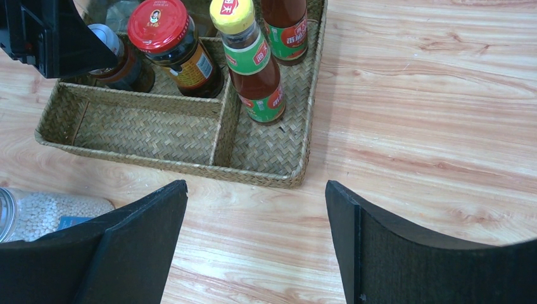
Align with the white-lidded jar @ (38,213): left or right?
left
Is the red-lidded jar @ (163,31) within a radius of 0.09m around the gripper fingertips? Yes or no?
no
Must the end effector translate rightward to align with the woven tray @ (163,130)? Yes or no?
no
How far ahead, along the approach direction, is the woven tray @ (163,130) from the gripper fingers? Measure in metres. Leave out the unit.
0.197
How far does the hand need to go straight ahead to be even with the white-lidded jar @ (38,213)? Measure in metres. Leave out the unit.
0.041
